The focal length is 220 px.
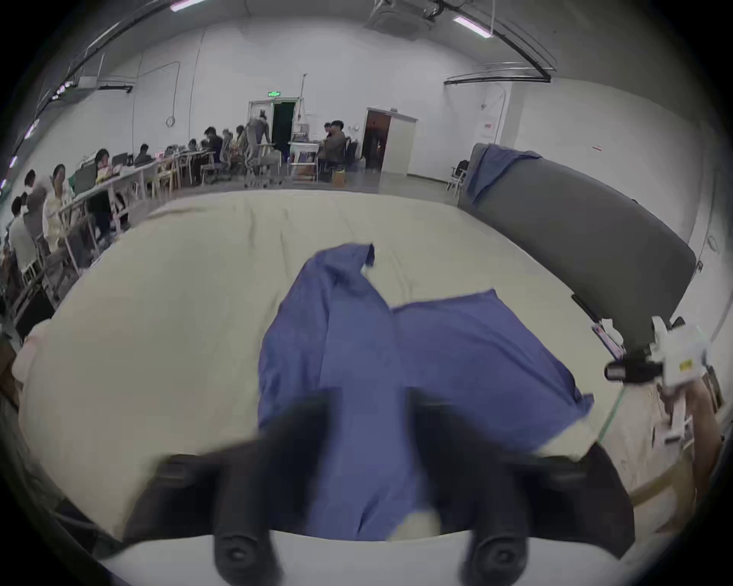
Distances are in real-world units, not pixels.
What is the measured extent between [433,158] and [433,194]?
9.554ft

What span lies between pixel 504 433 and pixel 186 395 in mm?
471

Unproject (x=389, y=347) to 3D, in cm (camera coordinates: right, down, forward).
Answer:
(3.6, 8.7, 34.3)

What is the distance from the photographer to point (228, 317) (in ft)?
1.13

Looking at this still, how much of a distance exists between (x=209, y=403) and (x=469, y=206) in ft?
5.23

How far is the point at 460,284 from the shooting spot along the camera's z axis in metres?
0.55

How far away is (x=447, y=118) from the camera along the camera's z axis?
5.50 metres

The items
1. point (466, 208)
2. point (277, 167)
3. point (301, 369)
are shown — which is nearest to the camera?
point (301, 369)

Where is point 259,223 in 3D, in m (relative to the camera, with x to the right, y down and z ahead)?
(-0.370, -0.242, 0.670)

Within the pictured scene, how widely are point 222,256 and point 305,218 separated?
34.9cm

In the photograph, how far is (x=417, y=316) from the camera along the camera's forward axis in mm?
424

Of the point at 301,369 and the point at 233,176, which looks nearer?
the point at 301,369

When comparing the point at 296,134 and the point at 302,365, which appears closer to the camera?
the point at 302,365

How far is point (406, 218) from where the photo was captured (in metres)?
0.93

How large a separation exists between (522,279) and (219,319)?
2.954ft

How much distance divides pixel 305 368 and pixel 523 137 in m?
8.67

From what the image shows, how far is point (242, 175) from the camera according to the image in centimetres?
371.2

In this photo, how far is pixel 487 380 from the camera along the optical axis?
1.046 feet

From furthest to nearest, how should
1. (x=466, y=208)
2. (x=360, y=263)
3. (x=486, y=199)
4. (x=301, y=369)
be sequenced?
(x=466, y=208) → (x=486, y=199) → (x=360, y=263) → (x=301, y=369)

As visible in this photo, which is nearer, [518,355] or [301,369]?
[301,369]

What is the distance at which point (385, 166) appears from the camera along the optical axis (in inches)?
251.71

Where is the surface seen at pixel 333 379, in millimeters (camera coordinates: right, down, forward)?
(-46, 118, 283)

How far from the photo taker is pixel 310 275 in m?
0.47
